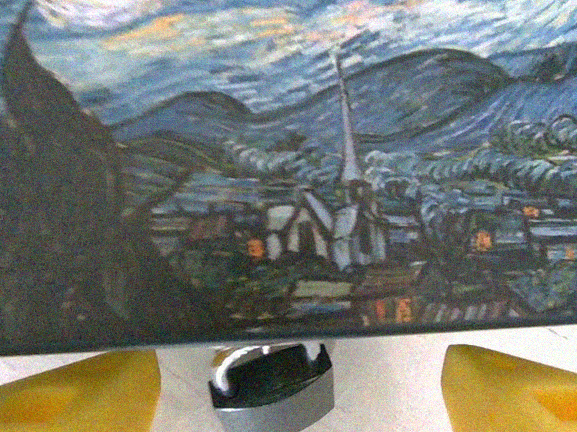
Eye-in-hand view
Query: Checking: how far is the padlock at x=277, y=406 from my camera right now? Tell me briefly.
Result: 9.8 cm, roughly.
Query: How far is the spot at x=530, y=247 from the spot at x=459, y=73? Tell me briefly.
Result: 3.1 cm or so.
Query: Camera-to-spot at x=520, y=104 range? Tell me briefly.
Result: About 6.6 cm from the camera.
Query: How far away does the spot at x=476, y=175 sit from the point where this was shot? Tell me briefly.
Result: Estimated at 6.4 cm.
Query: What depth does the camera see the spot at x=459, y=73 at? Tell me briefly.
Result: Looks like 6.6 cm.
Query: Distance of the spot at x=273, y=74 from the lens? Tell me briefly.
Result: I'd say 6.3 cm.
